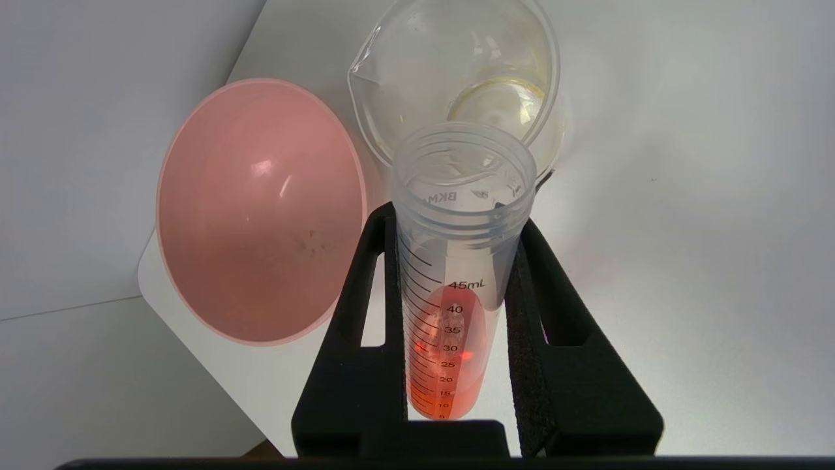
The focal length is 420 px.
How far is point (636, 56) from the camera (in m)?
0.231
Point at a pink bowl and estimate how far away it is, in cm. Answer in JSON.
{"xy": [262, 207], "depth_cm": 30.3}
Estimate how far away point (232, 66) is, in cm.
33.5
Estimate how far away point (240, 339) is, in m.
0.239
